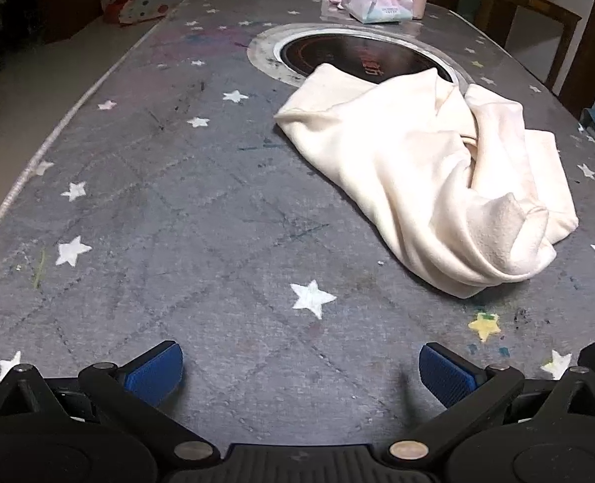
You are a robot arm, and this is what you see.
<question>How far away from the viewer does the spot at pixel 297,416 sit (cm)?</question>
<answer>15.7 centimeters</answer>
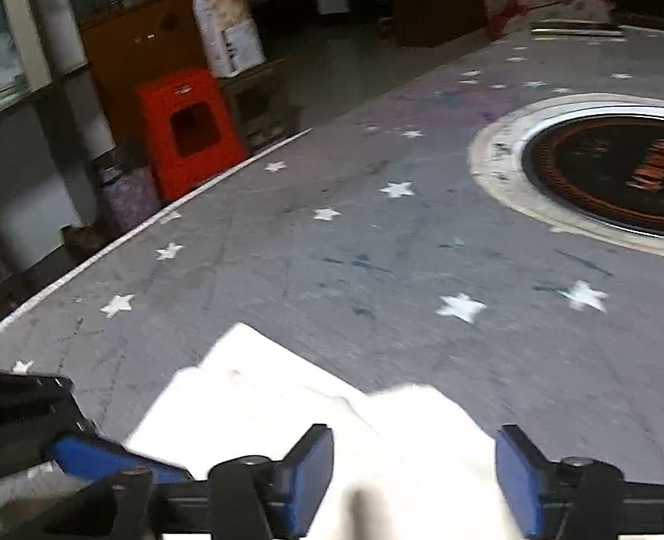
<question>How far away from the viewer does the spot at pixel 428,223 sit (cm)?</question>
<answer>35.9 centimeters</answer>
